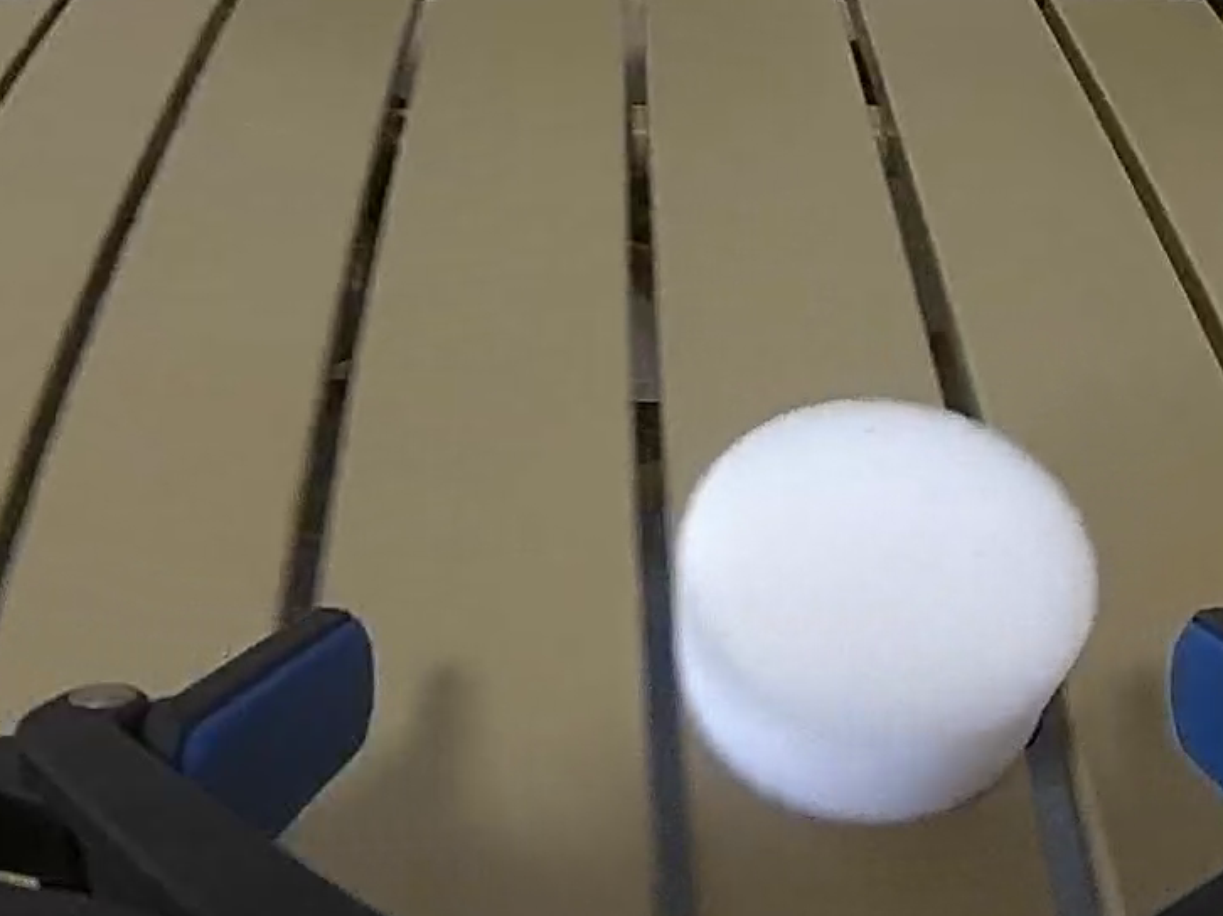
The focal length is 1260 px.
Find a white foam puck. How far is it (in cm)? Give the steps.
Position in the image: (880, 603)
Endpoints: (674, 612), (1097, 612)
Apparent span = 1097 − 674 = 423 px
True span ≈ 6.0 cm
Distance from the camera = focal length × true span ÷ apparent span = 1260 × 6.0 ÷ 423 = 17.9 cm
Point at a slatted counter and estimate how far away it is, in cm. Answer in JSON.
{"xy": [145, 263], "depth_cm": 25.2}
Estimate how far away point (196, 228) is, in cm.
26.2
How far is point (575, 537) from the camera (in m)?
0.210
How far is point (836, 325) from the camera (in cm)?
25.4
